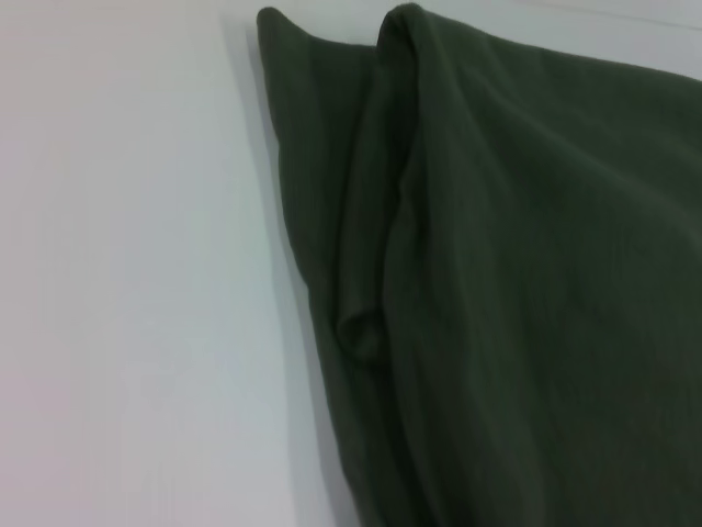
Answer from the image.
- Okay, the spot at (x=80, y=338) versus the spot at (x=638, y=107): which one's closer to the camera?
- the spot at (x=80, y=338)
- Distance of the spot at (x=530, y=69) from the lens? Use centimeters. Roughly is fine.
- 33 centimeters
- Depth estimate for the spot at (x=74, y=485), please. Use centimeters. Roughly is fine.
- 18 centimeters
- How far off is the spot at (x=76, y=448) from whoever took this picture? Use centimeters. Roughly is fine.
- 18 centimeters
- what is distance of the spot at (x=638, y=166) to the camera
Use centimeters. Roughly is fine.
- 31 centimeters
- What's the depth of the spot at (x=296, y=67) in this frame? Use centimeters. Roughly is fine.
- 27 centimeters
